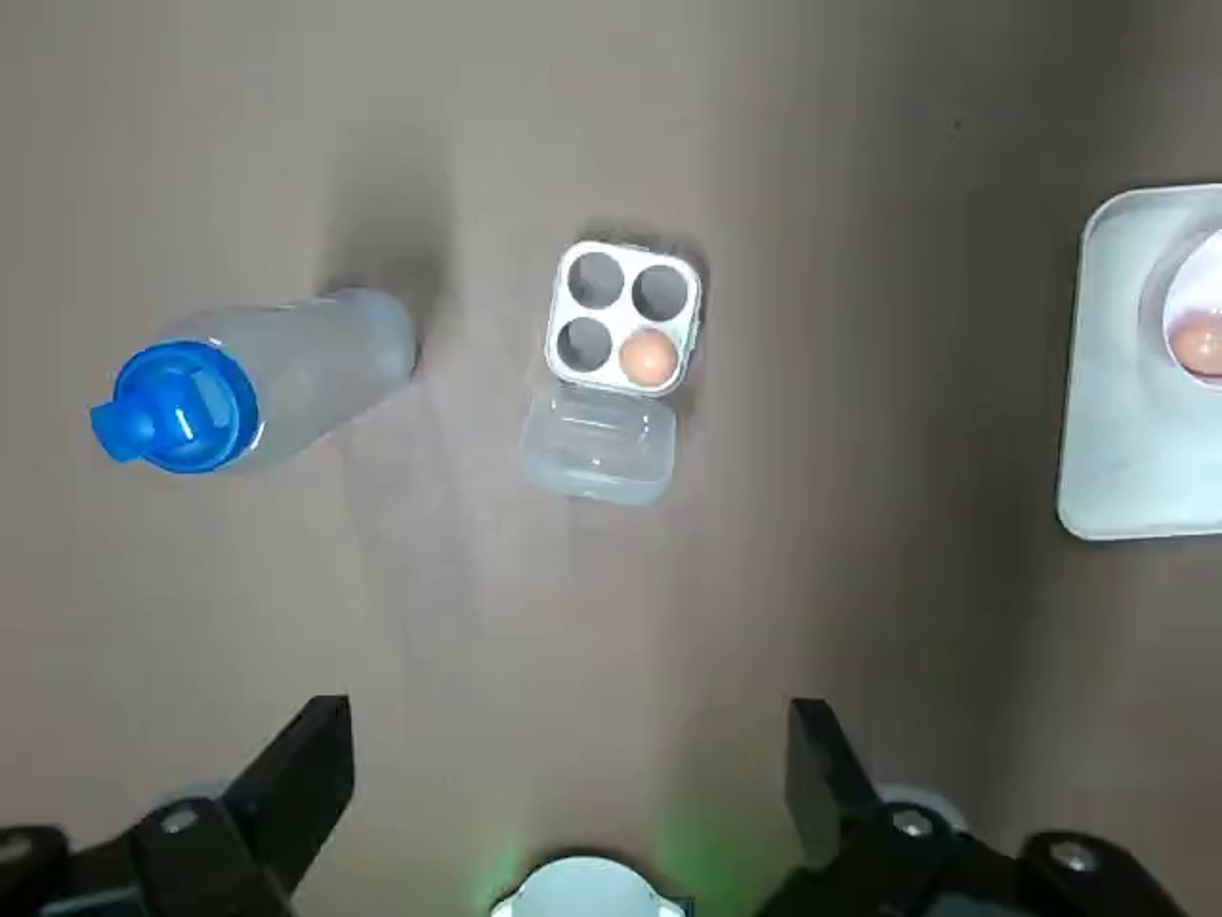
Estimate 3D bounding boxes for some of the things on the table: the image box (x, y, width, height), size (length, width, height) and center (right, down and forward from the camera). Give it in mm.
clear plastic bottle: [92, 288, 324, 186], [79, 75, 255], [-189, -61, 458] mm
egg carton: [544, 241, 159, 156], [106, 103, 35], [9, -104, 553] mm

